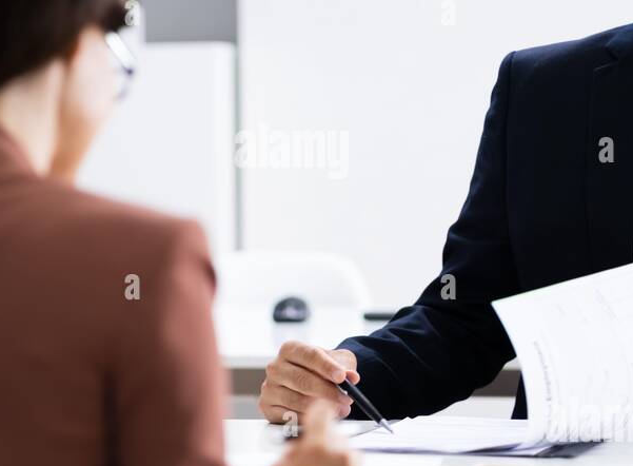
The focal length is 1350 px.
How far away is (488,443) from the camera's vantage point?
1.64 m

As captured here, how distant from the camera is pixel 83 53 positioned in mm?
1158

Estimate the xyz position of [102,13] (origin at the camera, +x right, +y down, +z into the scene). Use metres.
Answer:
(-0.19, -0.19, 1.17)

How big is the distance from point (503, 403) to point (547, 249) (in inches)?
27.9

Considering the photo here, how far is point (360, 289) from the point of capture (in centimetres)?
347

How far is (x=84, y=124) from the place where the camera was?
1199 mm

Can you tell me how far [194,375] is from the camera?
996 millimetres

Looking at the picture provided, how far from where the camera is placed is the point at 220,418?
3.39 ft

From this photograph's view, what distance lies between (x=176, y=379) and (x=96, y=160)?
3087 millimetres

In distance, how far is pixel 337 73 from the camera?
408 cm

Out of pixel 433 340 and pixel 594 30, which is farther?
pixel 594 30

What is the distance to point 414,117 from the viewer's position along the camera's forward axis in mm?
4061

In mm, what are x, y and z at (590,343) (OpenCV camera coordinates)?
(309, 124, 1530)

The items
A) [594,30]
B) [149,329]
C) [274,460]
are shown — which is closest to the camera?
[149,329]

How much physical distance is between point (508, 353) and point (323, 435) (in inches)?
36.6

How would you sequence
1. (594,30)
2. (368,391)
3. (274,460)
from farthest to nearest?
(594,30) → (368,391) → (274,460)

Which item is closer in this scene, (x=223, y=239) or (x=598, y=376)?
(x=598, y=376)

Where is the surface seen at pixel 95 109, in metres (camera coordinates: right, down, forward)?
(-0.20, -0.11, 1.20)

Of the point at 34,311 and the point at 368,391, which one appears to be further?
the point at 368,391

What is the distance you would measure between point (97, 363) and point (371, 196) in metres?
3.14

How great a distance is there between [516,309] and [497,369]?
1.79ft

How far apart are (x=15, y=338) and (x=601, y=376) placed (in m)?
0.77

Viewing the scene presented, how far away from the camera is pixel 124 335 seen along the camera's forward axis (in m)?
0.98
